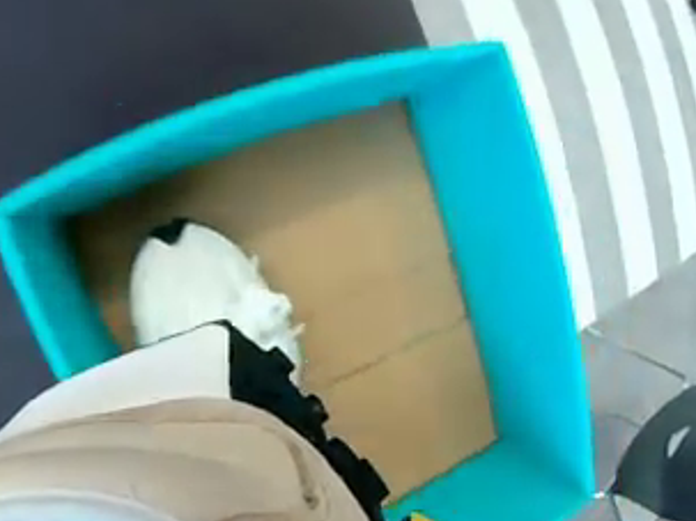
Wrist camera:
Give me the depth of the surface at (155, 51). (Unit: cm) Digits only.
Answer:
33.0
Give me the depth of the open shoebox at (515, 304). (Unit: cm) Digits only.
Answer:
36.2
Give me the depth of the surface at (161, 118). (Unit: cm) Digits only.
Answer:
33.7
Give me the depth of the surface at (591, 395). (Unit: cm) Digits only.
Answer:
162.2
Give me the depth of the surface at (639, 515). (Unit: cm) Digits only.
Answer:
111.8
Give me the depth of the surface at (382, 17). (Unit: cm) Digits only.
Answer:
39.3
